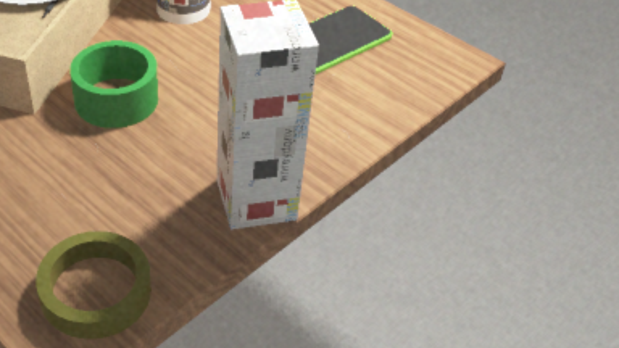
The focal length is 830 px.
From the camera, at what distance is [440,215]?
208.3cm

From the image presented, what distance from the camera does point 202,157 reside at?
862 millimetres

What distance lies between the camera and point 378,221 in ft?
6.720

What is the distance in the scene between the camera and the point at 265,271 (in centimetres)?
190.8

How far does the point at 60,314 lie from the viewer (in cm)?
68.2

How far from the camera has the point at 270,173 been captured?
0.755 meters

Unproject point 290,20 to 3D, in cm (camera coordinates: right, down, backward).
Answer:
(-1.5, -12.7, -68.5)

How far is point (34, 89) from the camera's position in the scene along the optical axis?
2.852ft

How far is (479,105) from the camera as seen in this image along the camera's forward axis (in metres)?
2.388

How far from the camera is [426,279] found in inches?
76.40
